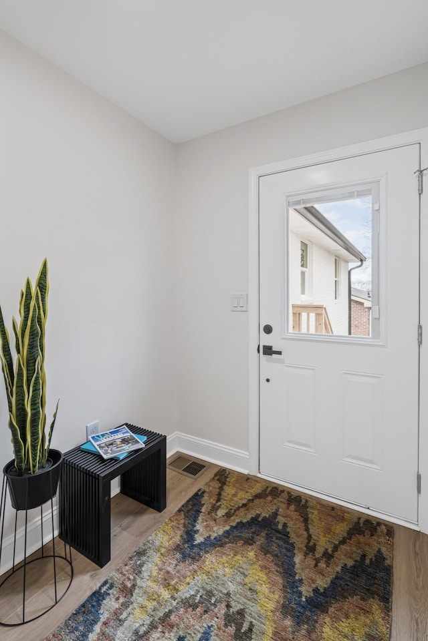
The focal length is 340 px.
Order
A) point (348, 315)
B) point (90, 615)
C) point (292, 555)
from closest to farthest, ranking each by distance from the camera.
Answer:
point (90, 615), point (292, 555), point (348, 315)

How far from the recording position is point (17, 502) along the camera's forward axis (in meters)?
1.36

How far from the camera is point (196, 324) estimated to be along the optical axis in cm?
258

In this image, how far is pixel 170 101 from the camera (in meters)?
2.05

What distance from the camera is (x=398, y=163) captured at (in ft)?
5.85

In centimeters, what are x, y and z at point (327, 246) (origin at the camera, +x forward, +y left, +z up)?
(203, -69, 45)

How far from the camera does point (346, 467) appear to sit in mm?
2004

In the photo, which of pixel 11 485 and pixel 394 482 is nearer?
pixel 11 485

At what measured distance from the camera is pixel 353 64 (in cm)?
173

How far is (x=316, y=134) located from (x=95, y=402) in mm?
2086

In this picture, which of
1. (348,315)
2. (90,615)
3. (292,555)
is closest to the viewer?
(90,615)

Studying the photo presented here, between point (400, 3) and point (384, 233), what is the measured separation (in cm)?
96

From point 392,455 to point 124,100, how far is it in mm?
2604

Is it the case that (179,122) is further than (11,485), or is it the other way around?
(179,122)

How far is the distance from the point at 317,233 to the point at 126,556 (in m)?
2.04

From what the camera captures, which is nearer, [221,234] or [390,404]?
[390,404]

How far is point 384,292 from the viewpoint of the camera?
6.05ft

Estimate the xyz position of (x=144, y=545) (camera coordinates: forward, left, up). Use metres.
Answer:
(1.70, 0.35, -1.14)

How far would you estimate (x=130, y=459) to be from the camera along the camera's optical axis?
5.72 feet

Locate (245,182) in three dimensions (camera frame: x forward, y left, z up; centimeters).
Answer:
(229, -21, 94)

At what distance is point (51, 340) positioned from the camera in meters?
1.75

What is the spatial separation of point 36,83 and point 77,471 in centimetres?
193

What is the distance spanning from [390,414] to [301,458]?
0.63 metres
